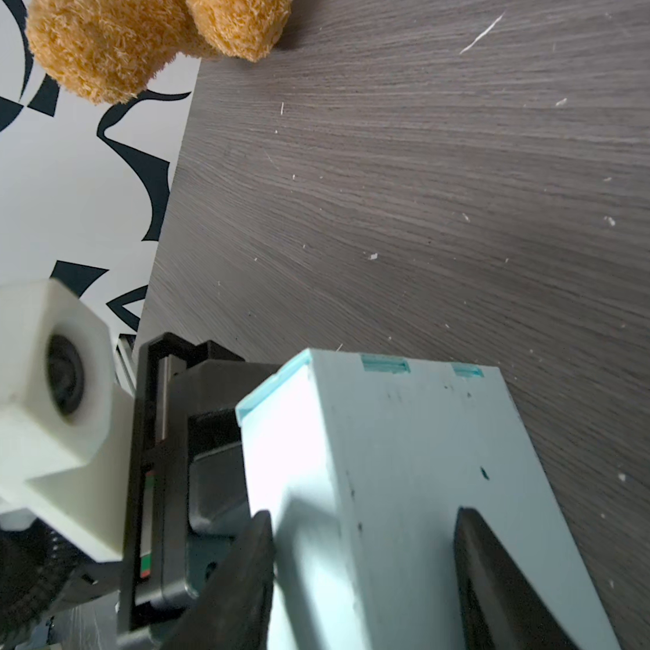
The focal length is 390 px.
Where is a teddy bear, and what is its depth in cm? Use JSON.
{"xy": [204, 6], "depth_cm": 27.2}
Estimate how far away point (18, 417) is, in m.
0.07
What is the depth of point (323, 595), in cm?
8.1
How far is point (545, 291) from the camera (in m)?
0.15
